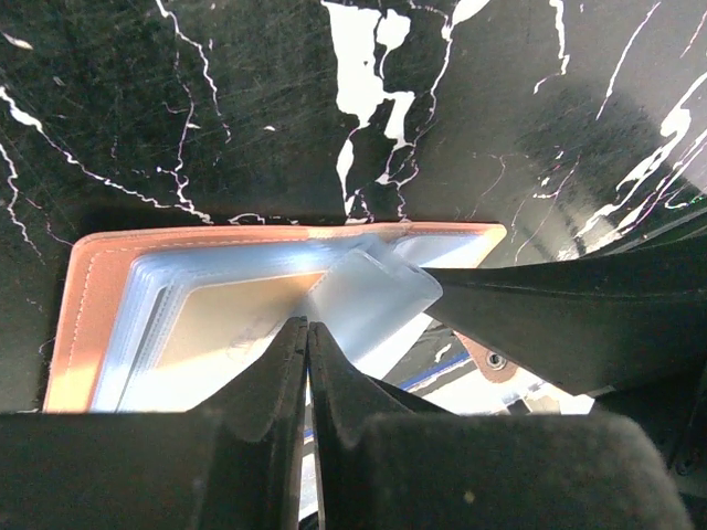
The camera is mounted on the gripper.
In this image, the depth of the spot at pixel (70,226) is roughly 9 cm.
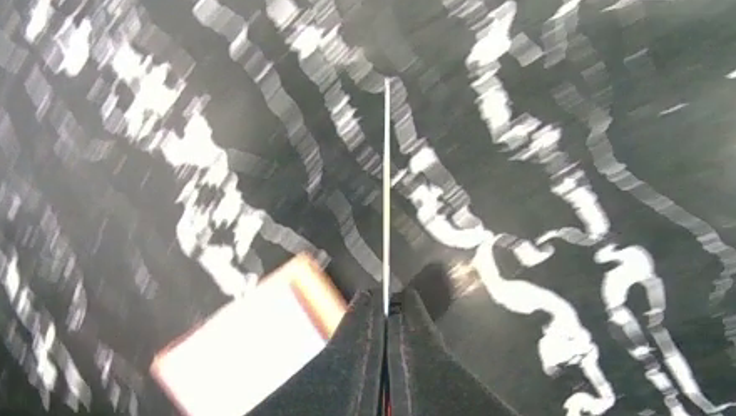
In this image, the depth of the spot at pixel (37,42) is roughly 39 cm.
